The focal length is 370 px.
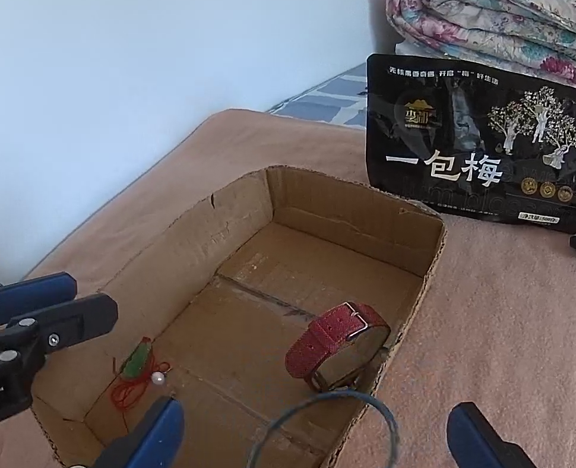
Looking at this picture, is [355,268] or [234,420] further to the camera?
[355,268]

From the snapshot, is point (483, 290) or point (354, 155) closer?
point (483, 290)

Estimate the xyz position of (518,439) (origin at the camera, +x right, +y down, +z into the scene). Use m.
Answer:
(0.141, 0.119, 0.163)

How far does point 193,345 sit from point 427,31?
97.1 cm

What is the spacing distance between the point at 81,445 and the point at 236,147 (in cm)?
41.2

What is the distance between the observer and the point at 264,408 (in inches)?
8.01

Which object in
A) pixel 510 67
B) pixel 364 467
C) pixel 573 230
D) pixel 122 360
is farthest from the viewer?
pixel 510 67

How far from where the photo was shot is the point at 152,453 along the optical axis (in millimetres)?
79

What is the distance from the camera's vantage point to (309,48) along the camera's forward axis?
2.371 ft

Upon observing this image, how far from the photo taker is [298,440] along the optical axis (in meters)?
0.18

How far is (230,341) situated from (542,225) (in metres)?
0.32

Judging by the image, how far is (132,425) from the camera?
199 millimetres

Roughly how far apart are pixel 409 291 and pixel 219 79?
468 millimetres

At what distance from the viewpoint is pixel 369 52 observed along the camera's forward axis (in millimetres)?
953

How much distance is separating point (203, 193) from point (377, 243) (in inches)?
8.53

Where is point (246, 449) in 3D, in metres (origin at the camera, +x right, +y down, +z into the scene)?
(-0.026, 0.123, 0.183)

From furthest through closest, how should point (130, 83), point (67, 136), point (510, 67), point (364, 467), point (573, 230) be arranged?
1. point (510, 67)
2. point (130, 83)
3. point (67, 136)
4. point (573, 230)
5. point (364, 467)

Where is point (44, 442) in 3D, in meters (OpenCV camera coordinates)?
(-0.191, 0.145, 0.198)

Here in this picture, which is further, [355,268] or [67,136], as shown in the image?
[67,136]

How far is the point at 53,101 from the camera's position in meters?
0.34

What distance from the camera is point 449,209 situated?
33.6 cm

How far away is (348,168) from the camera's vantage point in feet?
1.38

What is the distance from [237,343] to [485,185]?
26.1 centimetres
